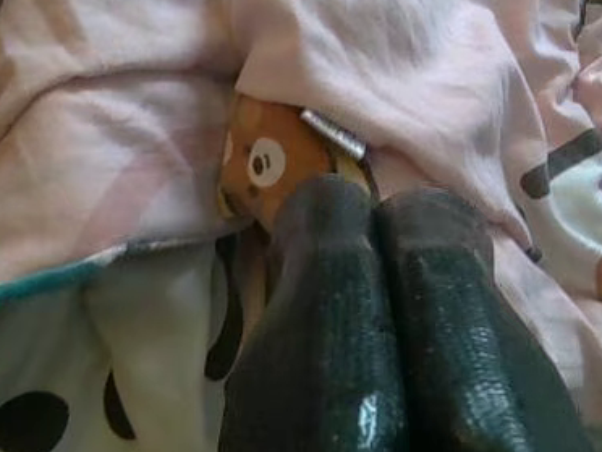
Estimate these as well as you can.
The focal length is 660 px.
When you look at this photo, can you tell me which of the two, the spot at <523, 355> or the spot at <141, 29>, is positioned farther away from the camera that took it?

spot at <141, 29>

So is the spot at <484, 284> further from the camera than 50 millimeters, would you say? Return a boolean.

True

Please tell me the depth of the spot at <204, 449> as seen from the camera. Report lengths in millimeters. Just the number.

208

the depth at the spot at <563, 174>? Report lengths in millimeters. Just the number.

232

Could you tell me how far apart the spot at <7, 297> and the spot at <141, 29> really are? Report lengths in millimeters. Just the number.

77

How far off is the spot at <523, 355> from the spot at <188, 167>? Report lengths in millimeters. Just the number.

127

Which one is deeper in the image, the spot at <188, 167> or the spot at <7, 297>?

spot at <188, 167>

